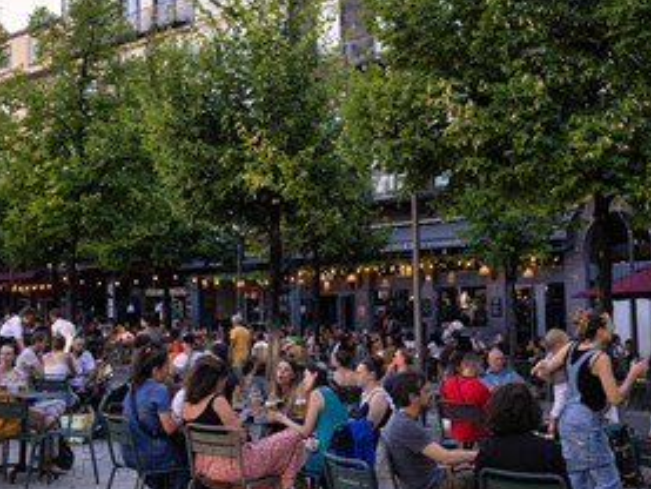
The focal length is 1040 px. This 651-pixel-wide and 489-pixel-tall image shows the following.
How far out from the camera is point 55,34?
26587 millimetres

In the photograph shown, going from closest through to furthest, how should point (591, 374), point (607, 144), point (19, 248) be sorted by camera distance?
point (591, 374), point (607, 144), point (19, 248)

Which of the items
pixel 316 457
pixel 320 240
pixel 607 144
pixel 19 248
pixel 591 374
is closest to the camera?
pixel 591 374

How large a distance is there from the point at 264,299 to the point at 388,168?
78.9ft

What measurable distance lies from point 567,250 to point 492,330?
12.5 feet

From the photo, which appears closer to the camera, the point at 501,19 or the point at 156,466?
the point at 156,466

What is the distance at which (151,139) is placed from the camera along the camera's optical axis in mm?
18218

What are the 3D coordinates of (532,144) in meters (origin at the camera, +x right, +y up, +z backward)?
(2.58, 1.25, -12.94)

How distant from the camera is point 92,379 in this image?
1530 cm

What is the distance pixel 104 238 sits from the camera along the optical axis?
2873cm

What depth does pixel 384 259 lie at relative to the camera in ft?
101

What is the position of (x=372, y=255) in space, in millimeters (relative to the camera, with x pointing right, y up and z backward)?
(1327, -285, -29482)

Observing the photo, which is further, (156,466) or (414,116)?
(414,116)

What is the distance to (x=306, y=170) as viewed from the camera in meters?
17.1

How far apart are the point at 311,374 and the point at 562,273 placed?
798 inches

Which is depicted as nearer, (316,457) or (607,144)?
(316,457)

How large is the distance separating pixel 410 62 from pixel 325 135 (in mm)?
4130

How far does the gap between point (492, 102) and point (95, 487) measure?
6.67 m

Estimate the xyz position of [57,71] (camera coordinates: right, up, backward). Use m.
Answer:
(-6.90, 4.45, -26.32)

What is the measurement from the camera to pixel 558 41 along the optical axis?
43.7ft

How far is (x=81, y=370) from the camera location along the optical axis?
613 inches

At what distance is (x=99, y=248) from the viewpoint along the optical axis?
1234 inches

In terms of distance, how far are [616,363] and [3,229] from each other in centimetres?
1668
